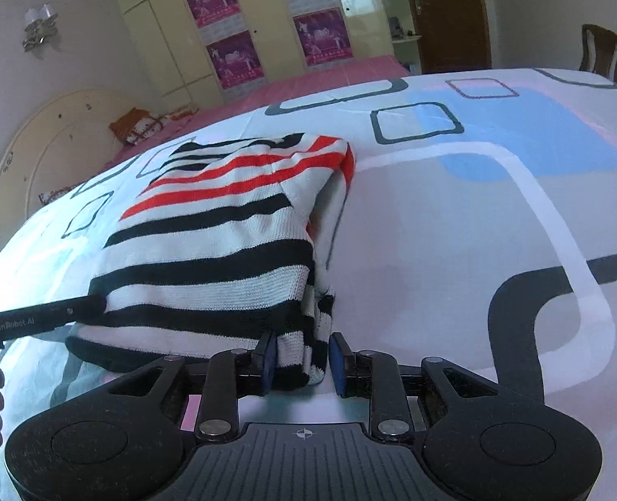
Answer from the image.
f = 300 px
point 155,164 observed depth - 495 mm.
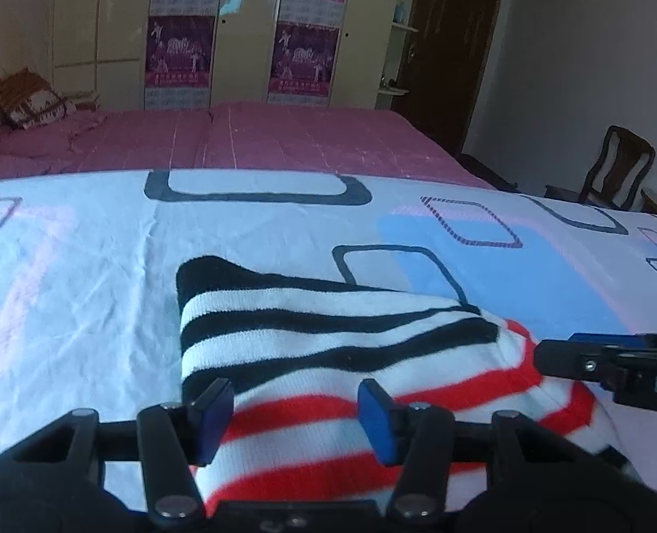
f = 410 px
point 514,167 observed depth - 3013 mm.
